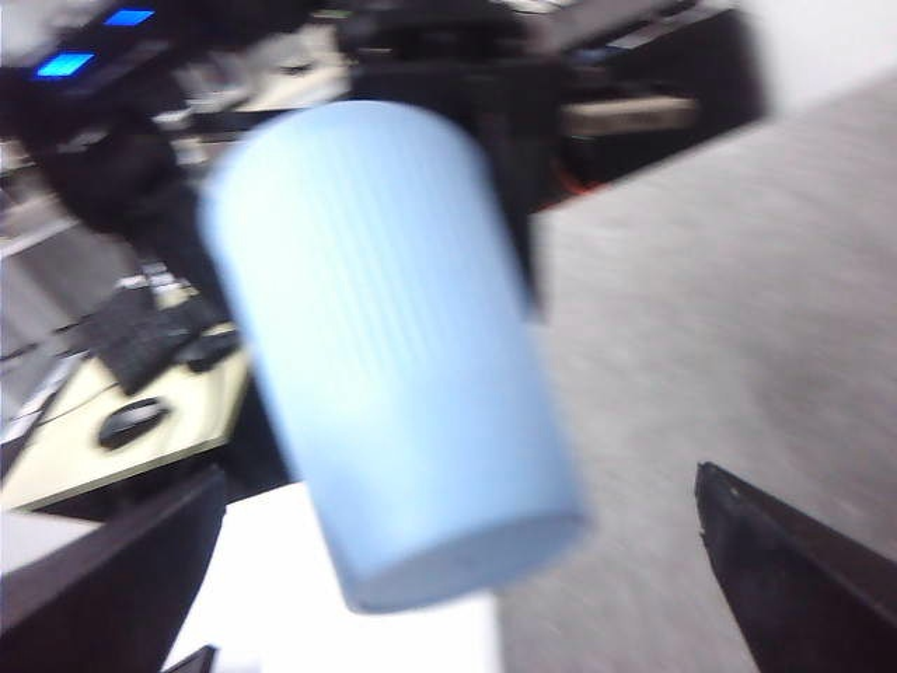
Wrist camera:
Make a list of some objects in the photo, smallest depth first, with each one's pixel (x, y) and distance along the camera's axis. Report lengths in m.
black computer mouse: [133, 419]; 0.908 m
black keyboard: [136, 341]; 1.051 m

